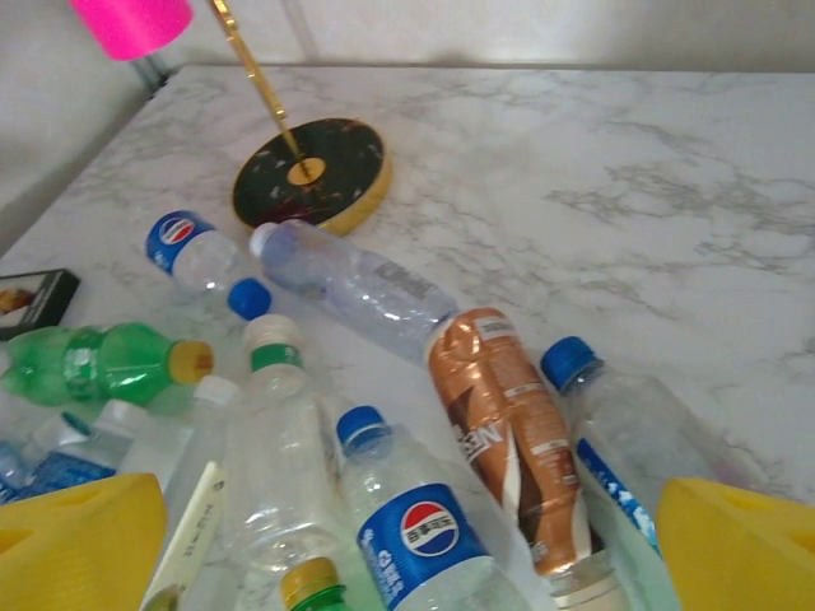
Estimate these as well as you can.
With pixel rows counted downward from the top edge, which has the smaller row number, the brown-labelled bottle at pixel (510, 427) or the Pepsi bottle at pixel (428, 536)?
the brown-labelled bottle
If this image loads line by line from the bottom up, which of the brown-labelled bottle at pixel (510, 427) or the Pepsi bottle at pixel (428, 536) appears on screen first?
the Pepsi bottle
